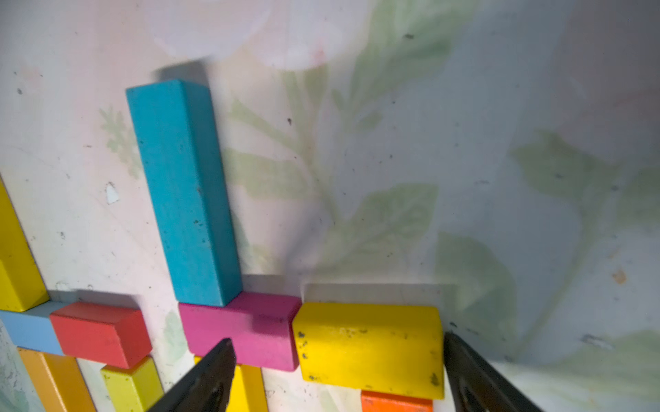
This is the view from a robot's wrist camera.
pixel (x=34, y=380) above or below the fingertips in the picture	below
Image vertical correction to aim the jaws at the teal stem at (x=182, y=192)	up
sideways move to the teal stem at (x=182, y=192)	64 mm to the left
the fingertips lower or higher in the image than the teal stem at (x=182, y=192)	lower
